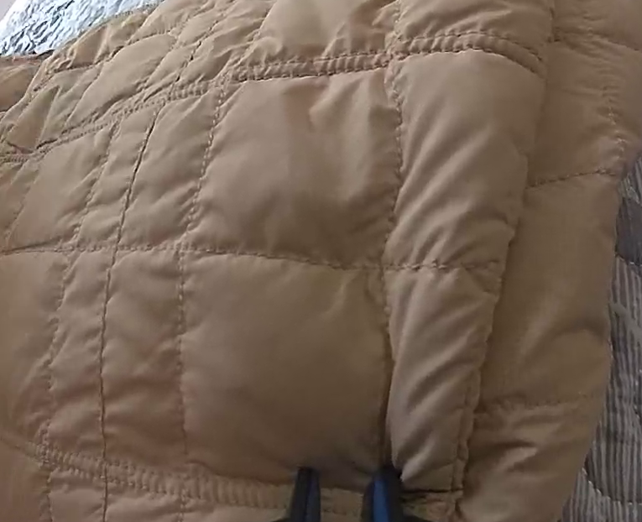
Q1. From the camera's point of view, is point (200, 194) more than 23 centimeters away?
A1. no

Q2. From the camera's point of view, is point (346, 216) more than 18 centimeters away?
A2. no

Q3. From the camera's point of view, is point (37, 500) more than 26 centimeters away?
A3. no

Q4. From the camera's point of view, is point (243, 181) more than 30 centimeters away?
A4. no

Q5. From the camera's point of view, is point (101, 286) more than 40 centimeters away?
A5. no

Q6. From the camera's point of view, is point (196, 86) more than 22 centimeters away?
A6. no

